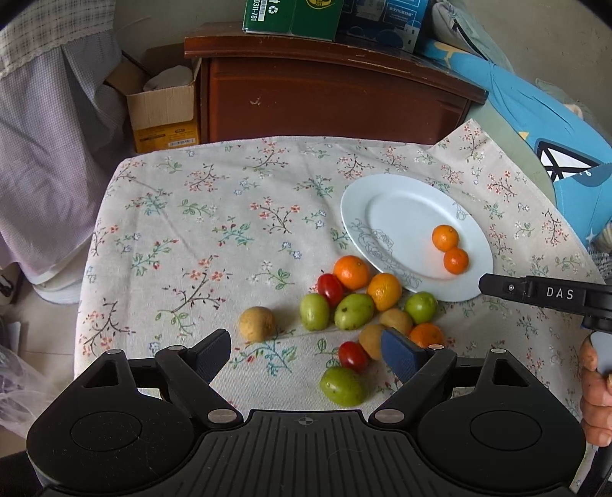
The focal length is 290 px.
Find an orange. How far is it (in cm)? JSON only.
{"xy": [385, 287], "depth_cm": 23.6}
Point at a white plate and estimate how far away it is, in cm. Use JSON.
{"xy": [392, 214], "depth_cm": 33.8}
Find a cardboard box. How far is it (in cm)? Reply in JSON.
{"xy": [381, 28], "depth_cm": 43.8}
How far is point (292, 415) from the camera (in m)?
0.06
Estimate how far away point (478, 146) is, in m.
0.41
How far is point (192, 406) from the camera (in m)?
0.06
